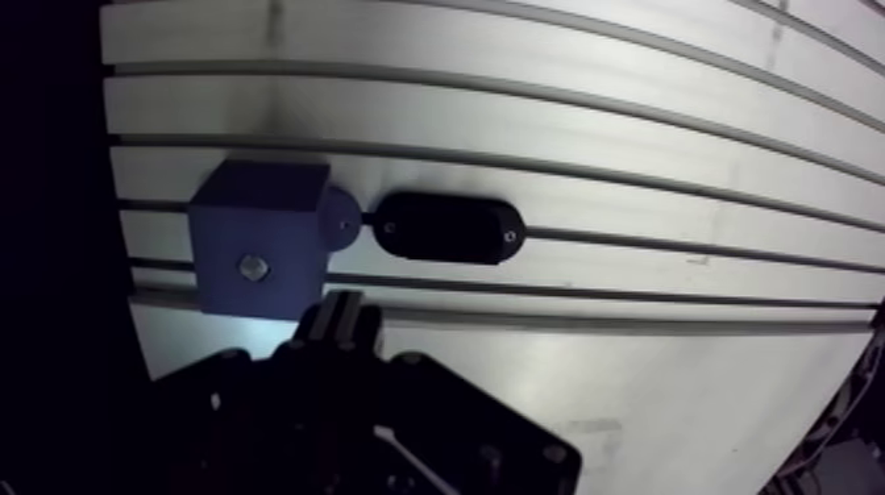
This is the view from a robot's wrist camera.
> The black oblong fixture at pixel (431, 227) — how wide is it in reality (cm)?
Somewhere near 4.2 centimeters.
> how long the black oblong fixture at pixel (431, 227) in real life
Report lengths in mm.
Around 104 millimeters long.
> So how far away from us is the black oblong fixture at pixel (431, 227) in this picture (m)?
Maybe 0.328 meters.
